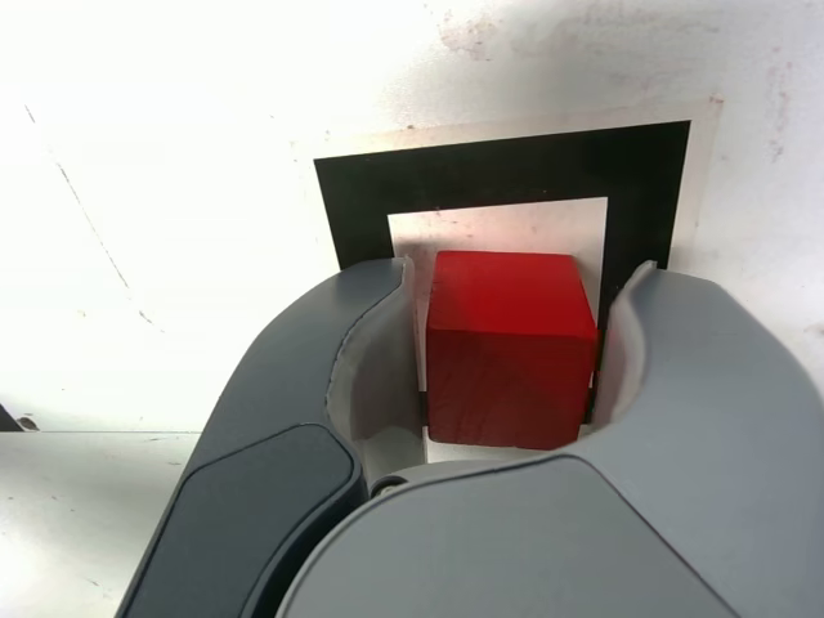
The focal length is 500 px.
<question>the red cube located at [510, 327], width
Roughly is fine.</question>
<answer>I'd say 4 centimetres.</answer>
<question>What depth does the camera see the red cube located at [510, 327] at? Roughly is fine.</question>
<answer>12 centimetres or so.</answer>
